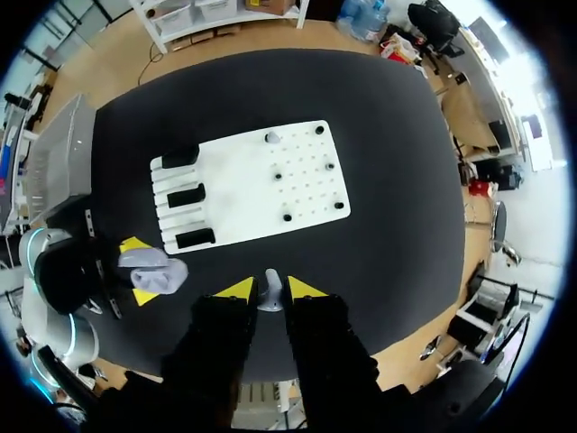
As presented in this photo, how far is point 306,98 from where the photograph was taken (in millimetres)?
280

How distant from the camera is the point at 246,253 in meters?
0.278

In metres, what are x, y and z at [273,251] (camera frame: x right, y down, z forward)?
(-0.005, 0.061, 0.280)

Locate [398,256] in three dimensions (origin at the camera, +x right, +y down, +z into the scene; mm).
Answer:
(226, 86, 295)

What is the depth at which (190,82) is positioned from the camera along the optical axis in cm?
26.7

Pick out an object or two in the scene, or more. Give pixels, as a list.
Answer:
- small white earbud [270,290]

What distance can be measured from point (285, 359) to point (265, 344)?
0.059 metres

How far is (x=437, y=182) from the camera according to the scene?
11.88 inches

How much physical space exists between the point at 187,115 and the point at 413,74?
535mm

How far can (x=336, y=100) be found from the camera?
283mm

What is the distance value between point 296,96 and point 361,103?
12.2 centimetres

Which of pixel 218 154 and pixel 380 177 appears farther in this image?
pixel 380 177

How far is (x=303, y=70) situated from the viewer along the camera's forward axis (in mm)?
279

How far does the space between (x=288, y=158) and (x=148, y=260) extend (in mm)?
226

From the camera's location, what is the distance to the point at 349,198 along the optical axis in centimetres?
28.6

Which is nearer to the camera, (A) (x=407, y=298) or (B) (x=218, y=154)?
(B) (x=218, y=154)

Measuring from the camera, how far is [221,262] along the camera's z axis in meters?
0.275
